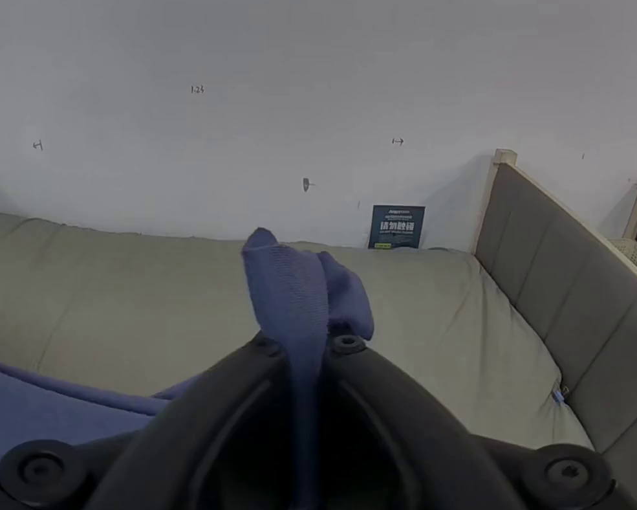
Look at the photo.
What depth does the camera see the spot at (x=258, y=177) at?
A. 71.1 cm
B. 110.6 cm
B
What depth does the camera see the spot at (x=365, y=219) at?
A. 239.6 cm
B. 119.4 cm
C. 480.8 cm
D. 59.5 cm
B
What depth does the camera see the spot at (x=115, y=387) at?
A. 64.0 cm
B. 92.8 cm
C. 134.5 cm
A
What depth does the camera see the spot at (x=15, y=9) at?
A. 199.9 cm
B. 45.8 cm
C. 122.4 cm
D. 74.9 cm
D
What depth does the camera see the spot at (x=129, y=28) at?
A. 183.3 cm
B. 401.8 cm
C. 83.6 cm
C
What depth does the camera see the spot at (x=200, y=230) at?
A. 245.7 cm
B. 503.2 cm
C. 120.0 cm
C
